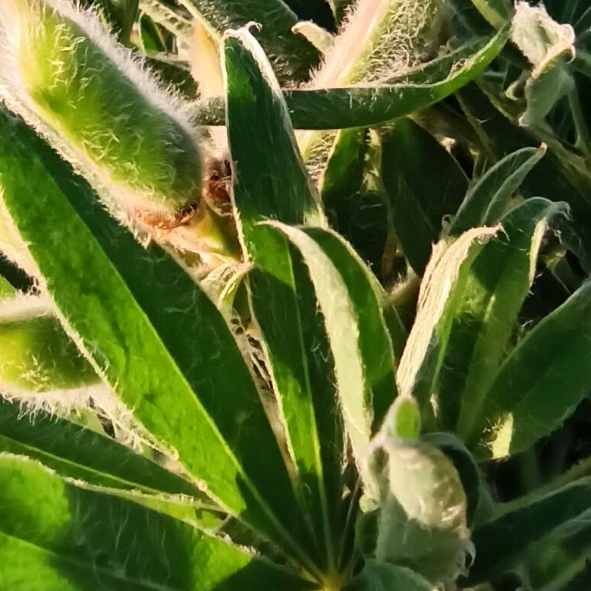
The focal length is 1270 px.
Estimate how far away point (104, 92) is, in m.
0.115
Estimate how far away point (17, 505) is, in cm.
10.1
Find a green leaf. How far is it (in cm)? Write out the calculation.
Pixel: (285, 279)
Endpoints: (242, 32), (333, 567)
Span in the image = √((333 - 242)² + (567 - 32)²) = 543 px
Actual span ≈ 5.0 cm
Depth = focal length × actual span / span in the image = 1270 × 5.0 / 543 = 11.7 cm
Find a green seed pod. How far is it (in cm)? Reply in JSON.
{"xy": [97, 100], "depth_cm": 11.5}
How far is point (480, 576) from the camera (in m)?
0.116
